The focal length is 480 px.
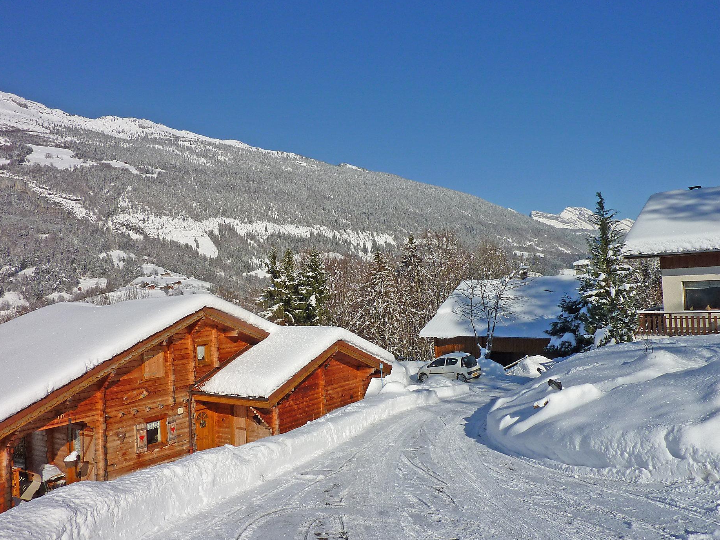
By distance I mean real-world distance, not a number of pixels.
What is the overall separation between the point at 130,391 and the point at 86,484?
8.65 meters

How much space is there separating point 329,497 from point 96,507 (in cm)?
386

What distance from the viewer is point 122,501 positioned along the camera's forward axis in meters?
7.07

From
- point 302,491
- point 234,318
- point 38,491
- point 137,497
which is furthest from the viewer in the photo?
point 234,318

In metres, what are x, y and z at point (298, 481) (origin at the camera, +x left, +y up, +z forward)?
(1.28, -4.38, 9.88)

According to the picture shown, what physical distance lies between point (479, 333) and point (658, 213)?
51.3 ft

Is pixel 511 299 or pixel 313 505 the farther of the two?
pixel 511 299

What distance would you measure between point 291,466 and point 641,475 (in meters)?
6.99

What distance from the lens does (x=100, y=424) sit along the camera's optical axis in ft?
47.1

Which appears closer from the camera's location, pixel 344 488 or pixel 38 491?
pixel 344 488

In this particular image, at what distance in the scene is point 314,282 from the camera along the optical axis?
42.3 metres

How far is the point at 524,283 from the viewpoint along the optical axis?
130ft

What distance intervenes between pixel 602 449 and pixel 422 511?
350 cm

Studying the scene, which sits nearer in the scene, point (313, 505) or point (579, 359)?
point (313, 505)

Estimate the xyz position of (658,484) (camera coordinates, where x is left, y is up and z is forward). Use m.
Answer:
(-4.69, -3.38, 7.59)

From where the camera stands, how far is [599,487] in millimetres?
7963

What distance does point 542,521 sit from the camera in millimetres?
6896

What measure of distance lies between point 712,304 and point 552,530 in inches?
679

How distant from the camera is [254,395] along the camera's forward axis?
1587 centimetres

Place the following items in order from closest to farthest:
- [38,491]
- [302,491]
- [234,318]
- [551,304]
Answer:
[302,491] < [38,491] < [234,318] < [551,304]

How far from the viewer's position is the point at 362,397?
72.6ft

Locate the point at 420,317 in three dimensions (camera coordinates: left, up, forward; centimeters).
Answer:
(-596, -470, 4735)

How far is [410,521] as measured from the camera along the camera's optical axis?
7.37 meters
